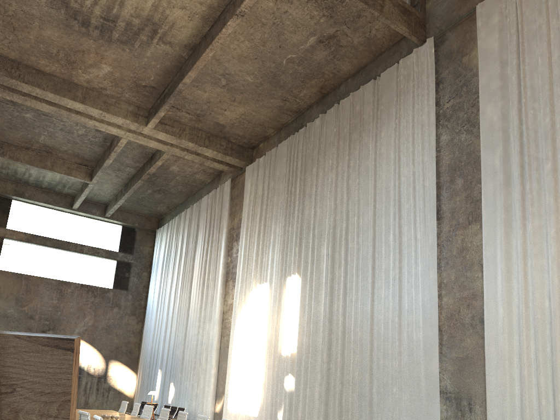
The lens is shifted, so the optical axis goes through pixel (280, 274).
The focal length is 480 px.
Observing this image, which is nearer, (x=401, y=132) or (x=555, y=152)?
(x=555, y=152)

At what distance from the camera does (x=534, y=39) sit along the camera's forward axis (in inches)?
307

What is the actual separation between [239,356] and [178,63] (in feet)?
26.5

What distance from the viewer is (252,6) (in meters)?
10.2

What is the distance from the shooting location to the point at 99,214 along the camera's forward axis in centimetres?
2214

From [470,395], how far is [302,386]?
14.1 ft

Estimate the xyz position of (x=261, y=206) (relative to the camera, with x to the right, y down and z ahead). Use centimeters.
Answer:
(-56, -208, 1458)

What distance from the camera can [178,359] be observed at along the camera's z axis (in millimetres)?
17763

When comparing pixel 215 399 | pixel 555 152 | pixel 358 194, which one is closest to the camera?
pixel 555 152

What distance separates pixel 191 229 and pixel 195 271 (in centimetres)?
207

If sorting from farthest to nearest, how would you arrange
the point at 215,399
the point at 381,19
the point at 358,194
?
the point at 215,399 → the point at 358,194 → the point at 381,19

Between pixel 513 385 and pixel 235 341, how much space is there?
8.71 metres

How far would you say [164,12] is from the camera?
1052 centimetres

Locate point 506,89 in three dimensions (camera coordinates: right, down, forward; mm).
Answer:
(3810, -3119, 8078)

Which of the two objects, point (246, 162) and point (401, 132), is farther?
point (246, 162)

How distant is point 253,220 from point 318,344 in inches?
208

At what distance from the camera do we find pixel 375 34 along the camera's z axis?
1071cm

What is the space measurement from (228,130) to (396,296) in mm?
8611

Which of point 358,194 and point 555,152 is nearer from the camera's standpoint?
point 555,152

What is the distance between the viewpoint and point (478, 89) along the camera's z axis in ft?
28.6

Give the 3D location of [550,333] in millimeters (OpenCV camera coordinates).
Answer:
(3785, 816, 6727)

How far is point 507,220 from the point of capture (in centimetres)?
758

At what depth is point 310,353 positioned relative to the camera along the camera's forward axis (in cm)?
1108
